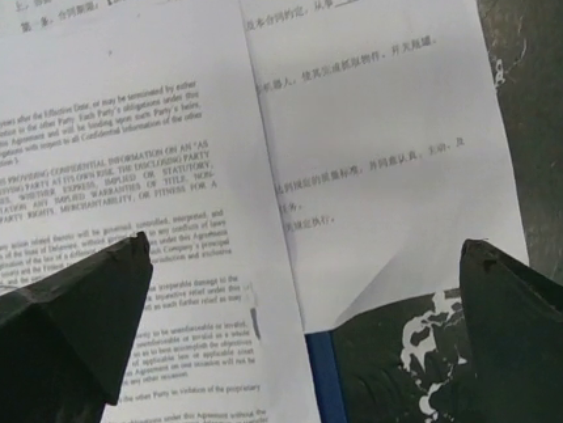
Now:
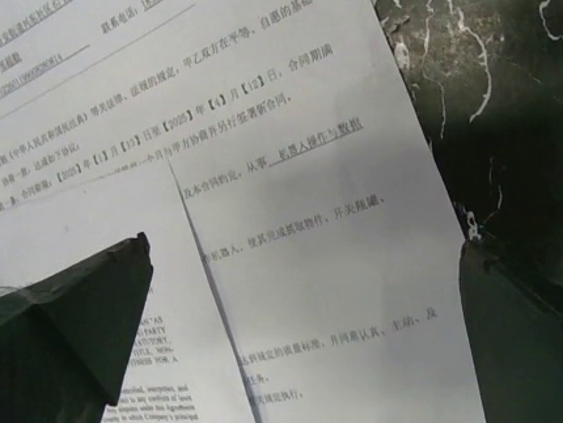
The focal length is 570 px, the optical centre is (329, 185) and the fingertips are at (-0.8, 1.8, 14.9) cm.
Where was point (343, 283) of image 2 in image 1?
[388, 114]
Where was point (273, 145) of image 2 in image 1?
out of view
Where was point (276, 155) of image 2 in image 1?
out of view
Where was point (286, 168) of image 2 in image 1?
[351, 9]
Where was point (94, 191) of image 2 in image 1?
[150, 17]
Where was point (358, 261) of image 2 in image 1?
[404, 94]
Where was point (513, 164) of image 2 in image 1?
[537, 22]
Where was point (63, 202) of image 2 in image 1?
[110, 25]
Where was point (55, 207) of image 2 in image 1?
[99, 30]
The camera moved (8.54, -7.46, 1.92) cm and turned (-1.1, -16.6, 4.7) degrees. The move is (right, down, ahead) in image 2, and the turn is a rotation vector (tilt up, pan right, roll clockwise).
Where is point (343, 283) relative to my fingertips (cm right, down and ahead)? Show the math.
Same point in image 1: (388, 114)
Lens distortion: small
Without the rotation = (388, 114) rotated by (1.1, 16.6, -4.7) degrees = (558, 85)
Shift in x = 558 - 343 = 215 px
Pixels from centre = 558 - 329 = 229 px
Depth = (focal length * move right - pixels from centre * move ahead) / shift = (570 * 8.54 - 229 * 1.92) / 215 = (4867.8 - 439.68) / 215 = 4428.12 / 215 = 20.6 cm
Right of the camera = (x - centre x) * depth / focal length = (343 - 329) * 20.6 / 570 = 0.5 cm
Down from the camera = (y - centre y) * depth / focal length = (283 - 185) * 20.6 / 570 = 3.5 cm
Offset = (right, down, depth) - fingertips = (0.5, 3.5, 20.6) - (-0.8, 1.8, 14.9) = (1.3, 1.7, 5.7) cm
Between the fingers? no
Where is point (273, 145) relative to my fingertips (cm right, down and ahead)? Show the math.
Same point in image 1: out of view, so can't triangulate
Depth by eye ≈ 20.4 cm
Right of the camera = (x - centre x) * depth / focal length = (273 - 329) * 20.4 / 570 = -2.0 cm
Down from the camera = (y - centre y) * depth / focal length = (145 - 185) * 20.4 / 570 = -1.4 cm
Offset = (right, down, depth) - fingertips = (-2.0, -1.4, 20.4) - (-0.8, 1.8, 14.9) = (-1.2, -3.2, 5.5) cm
Between the fingers? no
